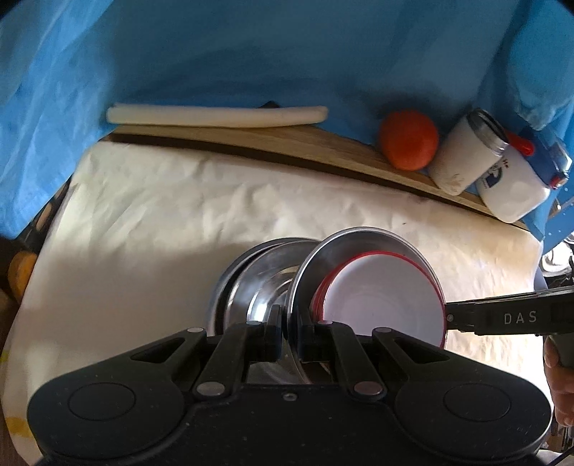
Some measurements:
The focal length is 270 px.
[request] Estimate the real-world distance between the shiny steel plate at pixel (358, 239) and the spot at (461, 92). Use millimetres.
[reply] About 235mm.
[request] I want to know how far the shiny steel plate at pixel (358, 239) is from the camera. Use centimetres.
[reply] About 16.3cm.
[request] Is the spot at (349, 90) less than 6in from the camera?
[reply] No.
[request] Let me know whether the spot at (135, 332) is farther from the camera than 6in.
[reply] Yes.
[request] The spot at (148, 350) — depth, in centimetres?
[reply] About 7.5cm.
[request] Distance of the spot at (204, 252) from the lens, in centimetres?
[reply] About 25.8cm.
